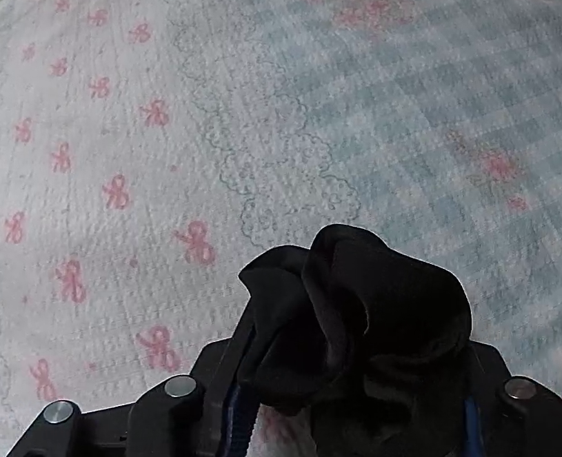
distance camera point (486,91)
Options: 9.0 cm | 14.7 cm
14.7 cm
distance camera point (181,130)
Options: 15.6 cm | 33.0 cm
15.6 cm
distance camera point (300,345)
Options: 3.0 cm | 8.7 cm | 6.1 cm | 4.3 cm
8.7 cm
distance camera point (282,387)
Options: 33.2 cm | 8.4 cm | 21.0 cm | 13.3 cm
8.4 cm
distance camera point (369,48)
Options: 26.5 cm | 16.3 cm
16.3 cm
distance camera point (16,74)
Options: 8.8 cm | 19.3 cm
19.3 cm
